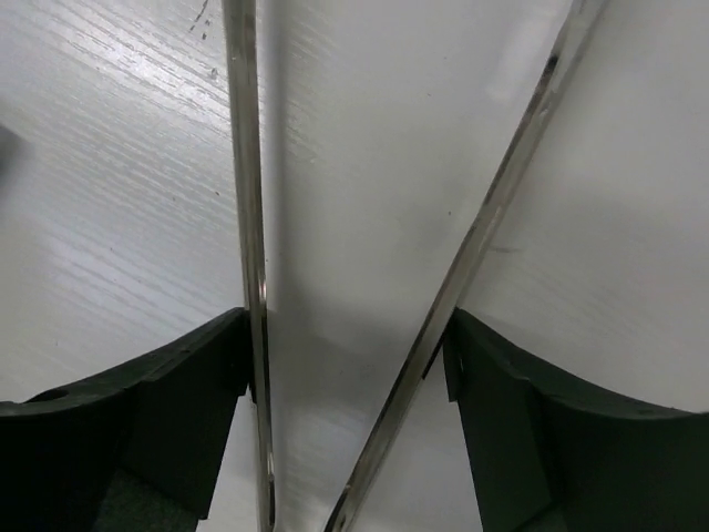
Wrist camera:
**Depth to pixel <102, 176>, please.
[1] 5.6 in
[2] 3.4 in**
[1]

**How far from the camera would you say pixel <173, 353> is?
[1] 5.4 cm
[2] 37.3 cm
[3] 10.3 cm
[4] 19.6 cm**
[3]

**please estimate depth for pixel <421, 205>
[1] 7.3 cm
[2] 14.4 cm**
[2]

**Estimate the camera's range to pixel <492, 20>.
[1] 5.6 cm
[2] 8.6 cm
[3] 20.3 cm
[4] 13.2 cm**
[4]

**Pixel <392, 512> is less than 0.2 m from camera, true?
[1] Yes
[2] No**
[1]

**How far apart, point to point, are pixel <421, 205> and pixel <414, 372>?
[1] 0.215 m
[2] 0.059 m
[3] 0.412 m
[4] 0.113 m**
[2]

